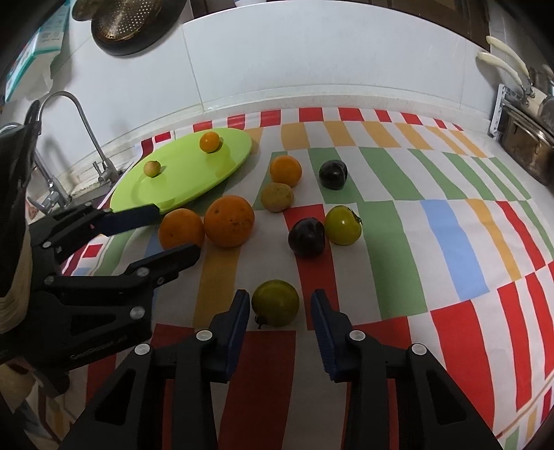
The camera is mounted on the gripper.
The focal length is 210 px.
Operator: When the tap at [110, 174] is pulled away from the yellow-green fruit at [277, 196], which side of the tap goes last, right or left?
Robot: right
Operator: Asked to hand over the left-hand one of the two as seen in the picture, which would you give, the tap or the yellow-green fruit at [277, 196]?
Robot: the tap
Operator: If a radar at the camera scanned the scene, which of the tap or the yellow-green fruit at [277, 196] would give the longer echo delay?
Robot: the tap
